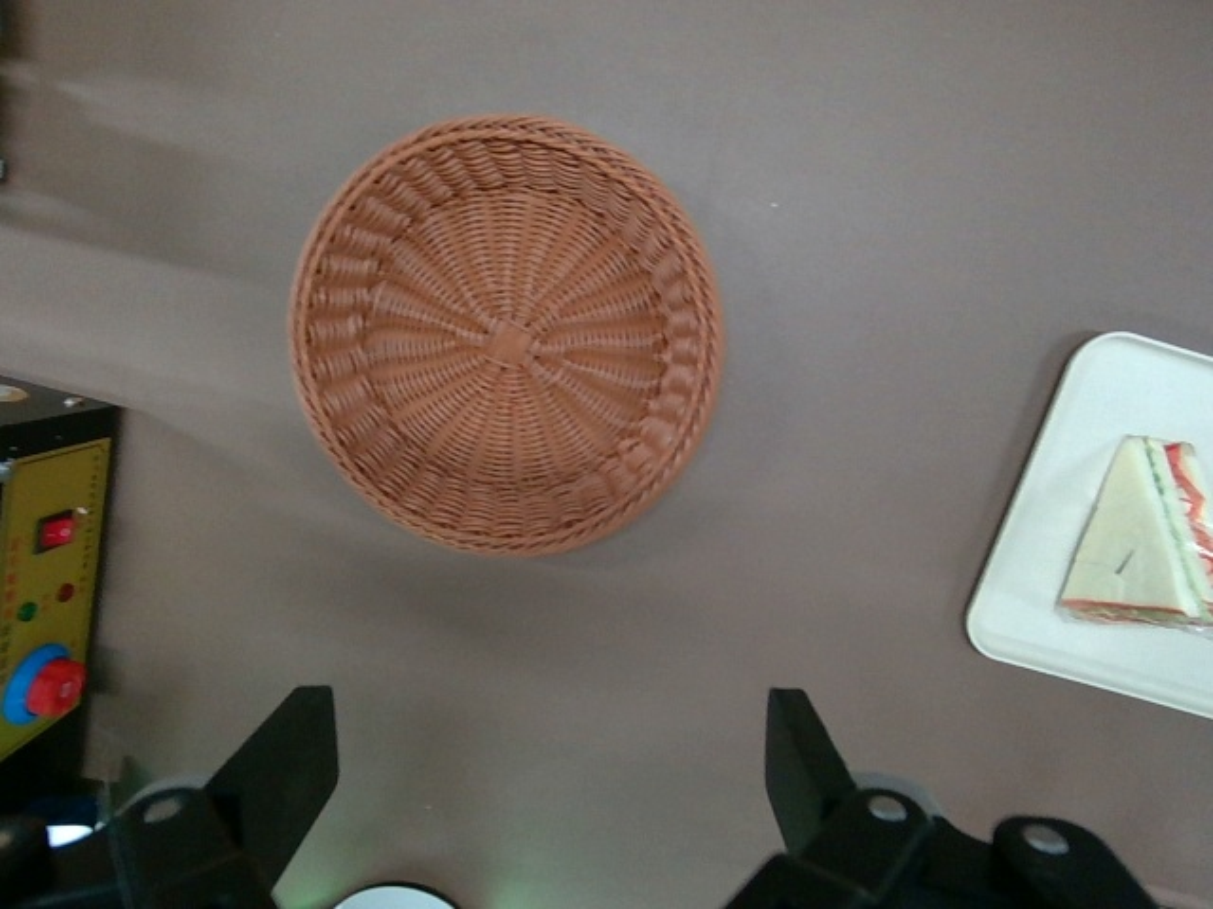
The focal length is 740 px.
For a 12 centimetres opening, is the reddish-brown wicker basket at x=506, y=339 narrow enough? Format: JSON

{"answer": false}

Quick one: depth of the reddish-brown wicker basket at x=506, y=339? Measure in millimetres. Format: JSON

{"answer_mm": 528}

